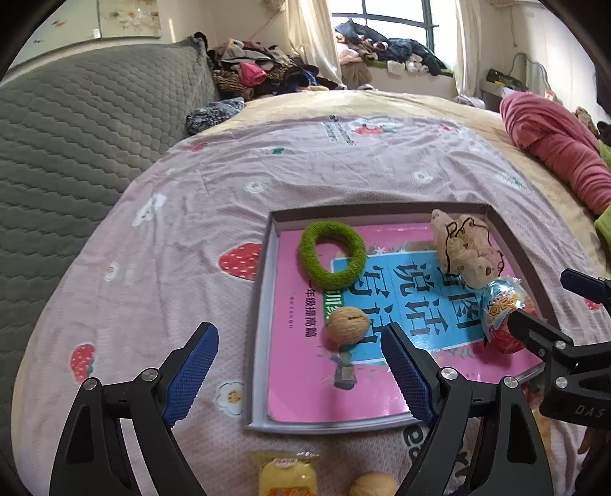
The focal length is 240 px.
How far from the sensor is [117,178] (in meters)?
0.501

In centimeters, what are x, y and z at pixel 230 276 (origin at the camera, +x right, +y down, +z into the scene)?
(-8.1, 1.7, 25.7)

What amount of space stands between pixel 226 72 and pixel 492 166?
1625 millimetres

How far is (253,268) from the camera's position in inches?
10.40

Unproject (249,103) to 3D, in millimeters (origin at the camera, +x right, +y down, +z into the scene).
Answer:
(-313, -945, 1152)

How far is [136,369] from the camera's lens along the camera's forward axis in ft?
0.591

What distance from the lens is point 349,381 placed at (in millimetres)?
170

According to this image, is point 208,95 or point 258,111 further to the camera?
point 208,95

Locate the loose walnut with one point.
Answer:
[369, 485]

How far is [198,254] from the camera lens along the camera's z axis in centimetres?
28.3

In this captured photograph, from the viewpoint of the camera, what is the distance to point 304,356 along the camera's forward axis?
18.8cm

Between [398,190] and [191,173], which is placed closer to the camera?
[398,190]

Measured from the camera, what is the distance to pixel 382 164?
0.371m

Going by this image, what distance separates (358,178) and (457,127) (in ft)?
1.787

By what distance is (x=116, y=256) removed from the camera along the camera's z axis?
0.298 metres

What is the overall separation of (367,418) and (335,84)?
216.8 centimetres

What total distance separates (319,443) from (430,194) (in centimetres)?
34.2

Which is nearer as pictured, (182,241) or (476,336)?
(476,336)
